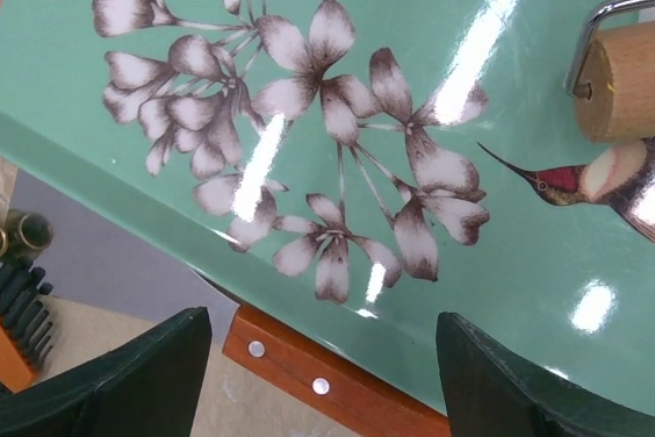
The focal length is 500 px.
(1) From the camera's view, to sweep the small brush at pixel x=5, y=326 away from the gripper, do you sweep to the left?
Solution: yes
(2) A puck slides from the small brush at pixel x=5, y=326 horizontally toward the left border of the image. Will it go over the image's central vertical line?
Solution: no
